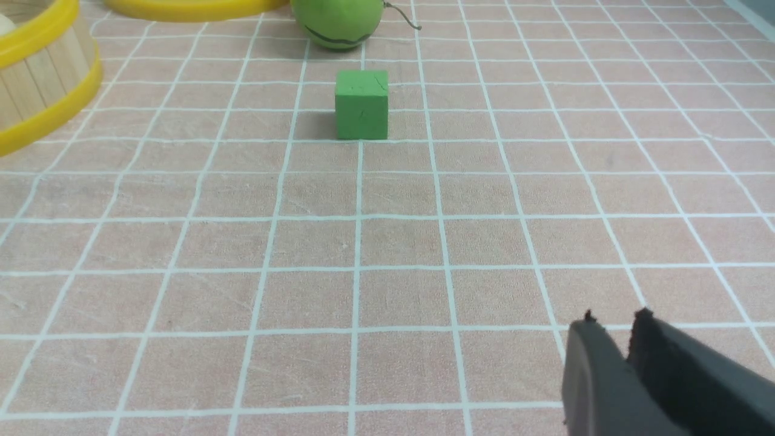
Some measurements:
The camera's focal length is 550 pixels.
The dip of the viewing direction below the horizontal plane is 42 deg.
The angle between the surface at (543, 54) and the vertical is 90 deg.
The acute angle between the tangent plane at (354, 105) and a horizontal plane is 89 deg.
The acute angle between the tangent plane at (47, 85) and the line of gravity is 1 deg.
